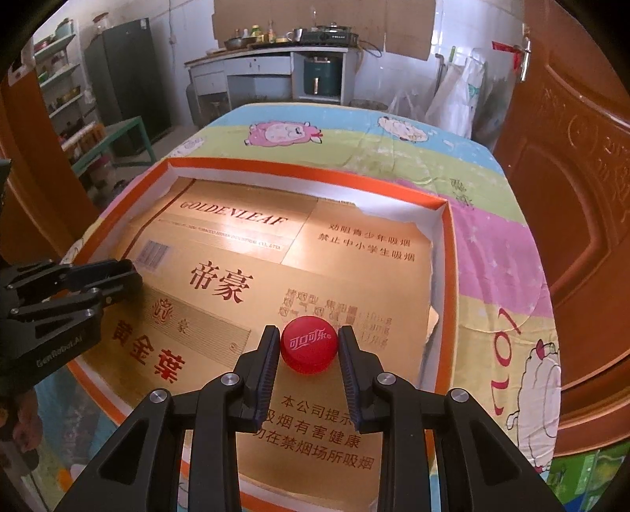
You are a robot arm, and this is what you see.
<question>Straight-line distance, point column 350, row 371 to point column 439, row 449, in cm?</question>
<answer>Approximately 4.3cm.</answer>
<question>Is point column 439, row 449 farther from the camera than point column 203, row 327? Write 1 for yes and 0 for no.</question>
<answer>0</answer>
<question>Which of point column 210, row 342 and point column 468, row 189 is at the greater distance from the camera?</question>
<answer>Point column 468, row 189.</answer>
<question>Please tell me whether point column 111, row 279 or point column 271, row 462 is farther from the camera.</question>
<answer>Point column 111, row 279.</answer>
